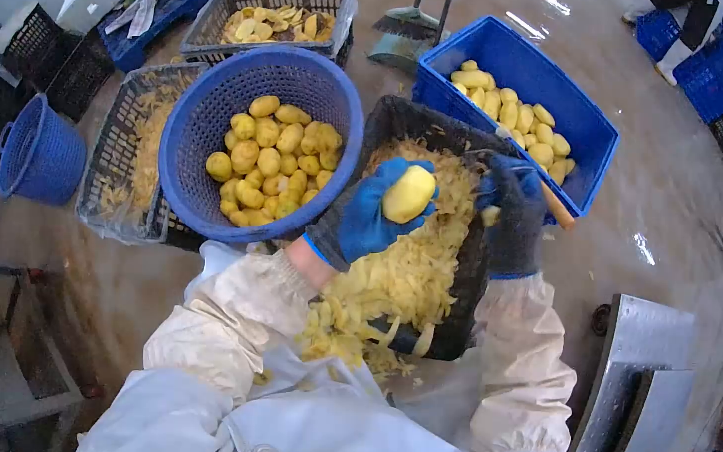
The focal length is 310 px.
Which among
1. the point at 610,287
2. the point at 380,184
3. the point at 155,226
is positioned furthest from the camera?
the point at 610,287

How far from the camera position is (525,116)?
0.93m

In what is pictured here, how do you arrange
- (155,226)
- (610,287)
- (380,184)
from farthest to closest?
(610,287), (155,226), (380,184)

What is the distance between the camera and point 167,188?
1.738 feet

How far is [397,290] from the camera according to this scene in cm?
66.5

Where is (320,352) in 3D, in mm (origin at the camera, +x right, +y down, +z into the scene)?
(-77, 234, 532)

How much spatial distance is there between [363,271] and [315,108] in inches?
18.01

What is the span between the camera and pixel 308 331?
526 millimetres

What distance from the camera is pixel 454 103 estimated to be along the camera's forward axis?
73.5cm

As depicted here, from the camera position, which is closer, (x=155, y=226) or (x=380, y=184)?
(x=380, y=184)

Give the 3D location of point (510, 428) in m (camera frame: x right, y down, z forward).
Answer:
(0.162, 0.224, 0.254)

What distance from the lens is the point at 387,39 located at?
39.19 inches

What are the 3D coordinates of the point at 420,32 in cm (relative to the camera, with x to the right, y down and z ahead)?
(20.7, -69.8, 92.9)

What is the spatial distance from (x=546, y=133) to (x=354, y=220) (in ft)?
2.98

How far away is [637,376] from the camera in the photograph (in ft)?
2.05

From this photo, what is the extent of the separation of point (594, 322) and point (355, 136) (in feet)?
3.37

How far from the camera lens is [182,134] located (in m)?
0.60

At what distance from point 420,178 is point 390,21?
87.1cm

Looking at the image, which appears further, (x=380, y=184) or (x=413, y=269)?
(x=413, y=269)

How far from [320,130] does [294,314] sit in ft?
1.84

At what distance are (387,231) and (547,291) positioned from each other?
21.6cm

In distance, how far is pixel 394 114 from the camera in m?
0.69
